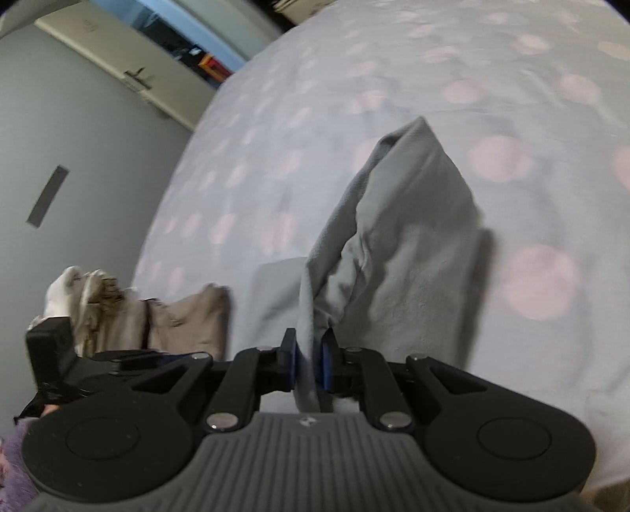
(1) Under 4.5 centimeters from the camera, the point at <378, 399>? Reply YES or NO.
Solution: NO
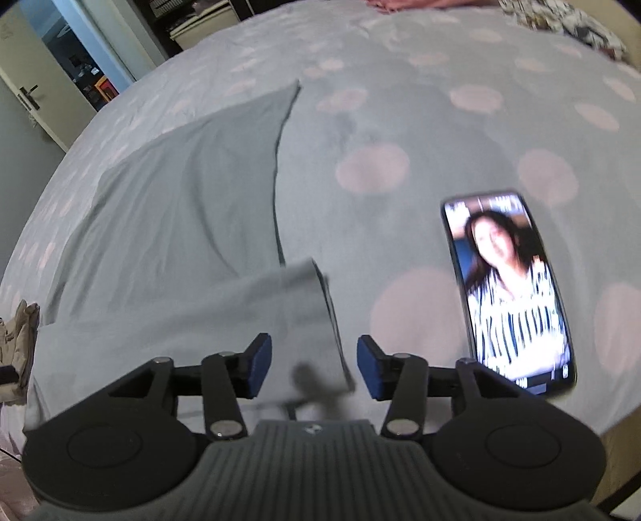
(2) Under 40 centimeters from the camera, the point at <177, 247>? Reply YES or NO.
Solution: YES
